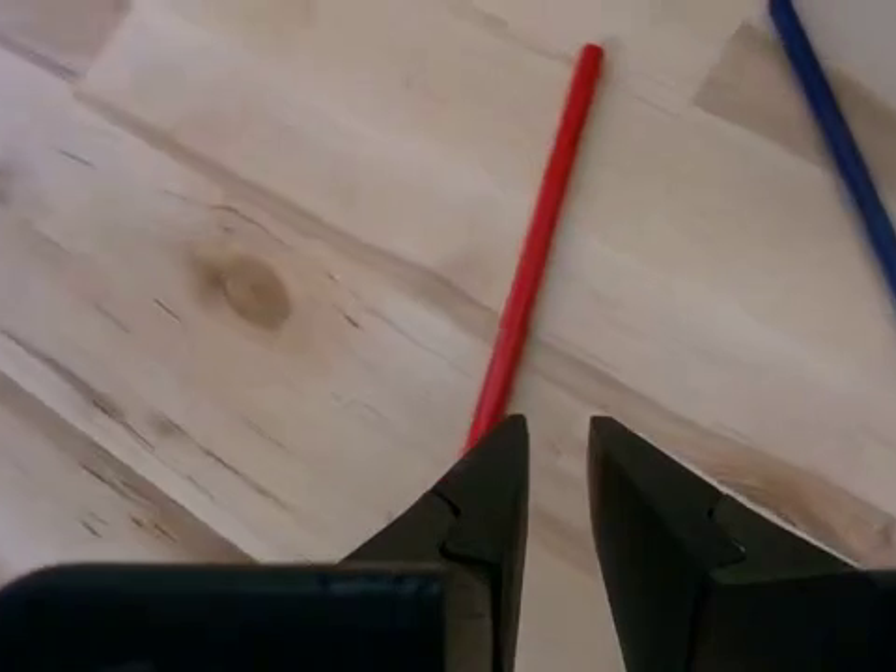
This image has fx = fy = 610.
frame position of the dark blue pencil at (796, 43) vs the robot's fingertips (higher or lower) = higher
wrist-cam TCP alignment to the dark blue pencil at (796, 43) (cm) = right: 7.3, up: 7.7
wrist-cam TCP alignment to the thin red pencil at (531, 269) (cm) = left: 0.5, up: 1.5
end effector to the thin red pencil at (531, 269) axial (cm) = 7.6
